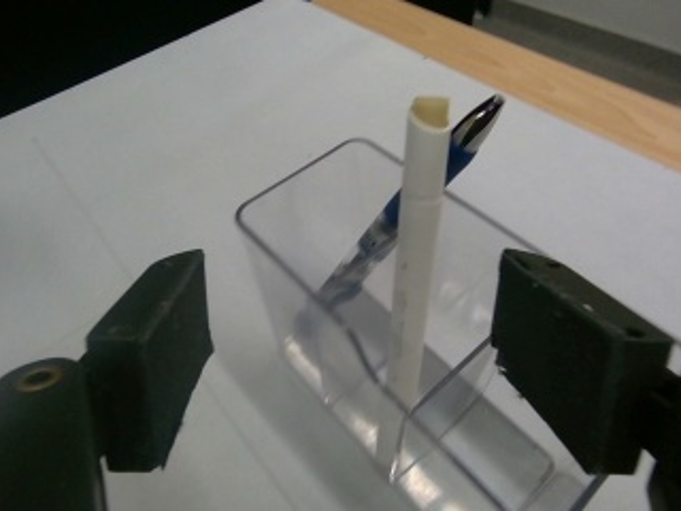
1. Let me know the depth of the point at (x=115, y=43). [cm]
About 51.9 centimetres
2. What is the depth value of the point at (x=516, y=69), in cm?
About 42.1 centimetres
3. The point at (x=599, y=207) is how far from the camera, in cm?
About 28.9 centimetres
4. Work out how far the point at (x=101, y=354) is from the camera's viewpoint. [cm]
About 6.4 centimetres
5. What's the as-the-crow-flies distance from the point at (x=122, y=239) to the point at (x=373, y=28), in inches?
About 13.5 inches
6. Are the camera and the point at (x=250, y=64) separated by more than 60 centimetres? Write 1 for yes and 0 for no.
0
